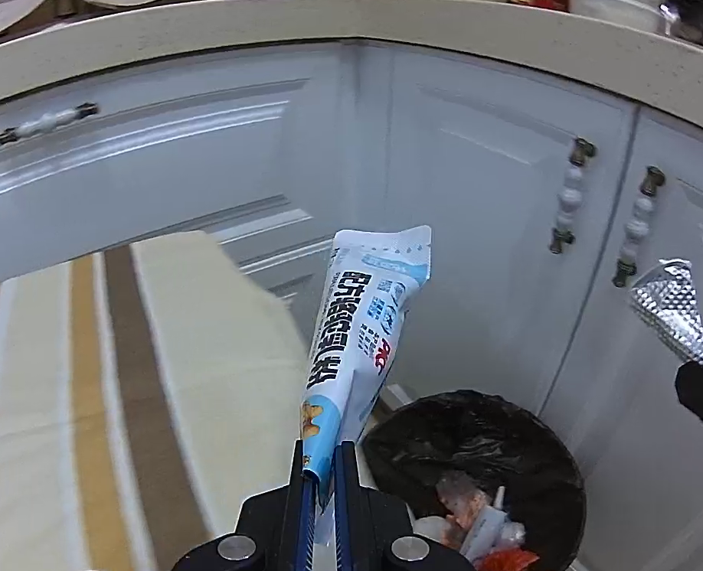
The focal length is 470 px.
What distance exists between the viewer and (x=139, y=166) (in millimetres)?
518

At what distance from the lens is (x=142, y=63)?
0.455 meters

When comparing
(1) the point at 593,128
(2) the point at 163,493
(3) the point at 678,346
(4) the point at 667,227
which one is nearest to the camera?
(3) the point at 678,346

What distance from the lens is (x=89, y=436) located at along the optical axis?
8.80 inches

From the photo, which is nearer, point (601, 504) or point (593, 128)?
point (593, 128)

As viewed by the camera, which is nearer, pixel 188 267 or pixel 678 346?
pixel 678 346

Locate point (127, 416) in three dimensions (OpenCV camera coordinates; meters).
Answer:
(-0.126, 0.072, 0.237)

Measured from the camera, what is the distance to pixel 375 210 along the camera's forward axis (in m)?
0.724

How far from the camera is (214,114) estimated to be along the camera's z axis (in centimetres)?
54.7

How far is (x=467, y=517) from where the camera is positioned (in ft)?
1.601

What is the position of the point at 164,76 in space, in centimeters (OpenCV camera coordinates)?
(-21.0, -24.7, 47.9)

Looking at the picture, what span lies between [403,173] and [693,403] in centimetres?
54.4

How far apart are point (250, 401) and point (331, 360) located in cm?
13.6

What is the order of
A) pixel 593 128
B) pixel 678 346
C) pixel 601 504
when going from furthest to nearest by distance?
pixel 601 504
pixel 593 128
pixel 678 346

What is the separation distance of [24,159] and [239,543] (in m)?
0.528

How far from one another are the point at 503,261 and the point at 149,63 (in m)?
0.467

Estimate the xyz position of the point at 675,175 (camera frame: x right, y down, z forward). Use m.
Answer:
(0.278, -0.103, 0.332)

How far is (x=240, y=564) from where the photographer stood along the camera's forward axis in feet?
0.221

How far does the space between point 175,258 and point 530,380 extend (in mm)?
430

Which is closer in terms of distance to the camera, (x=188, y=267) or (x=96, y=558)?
(x=96, y=558)

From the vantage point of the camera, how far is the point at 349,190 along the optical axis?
2.403ft

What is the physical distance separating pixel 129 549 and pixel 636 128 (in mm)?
473

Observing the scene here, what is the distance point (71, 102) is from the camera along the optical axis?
16.73 inches
